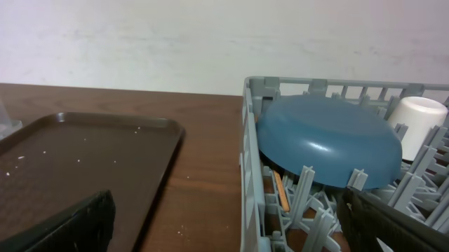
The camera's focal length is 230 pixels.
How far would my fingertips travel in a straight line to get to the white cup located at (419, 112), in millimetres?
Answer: roughly 372 mm
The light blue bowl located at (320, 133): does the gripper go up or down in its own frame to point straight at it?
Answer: down
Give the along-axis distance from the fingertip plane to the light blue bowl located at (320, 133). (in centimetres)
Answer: roughly 16.7 cm
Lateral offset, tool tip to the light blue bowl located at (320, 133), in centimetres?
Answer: right by 11.4 cm
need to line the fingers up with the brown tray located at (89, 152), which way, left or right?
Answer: left
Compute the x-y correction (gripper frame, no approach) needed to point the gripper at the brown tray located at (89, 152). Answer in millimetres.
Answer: left by 228 mm, down by 132 mm
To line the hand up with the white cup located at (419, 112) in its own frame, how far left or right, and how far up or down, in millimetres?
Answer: right by 284 mm, down by 48 mm
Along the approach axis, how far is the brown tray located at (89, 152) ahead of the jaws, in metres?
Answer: roughly 0.257 m
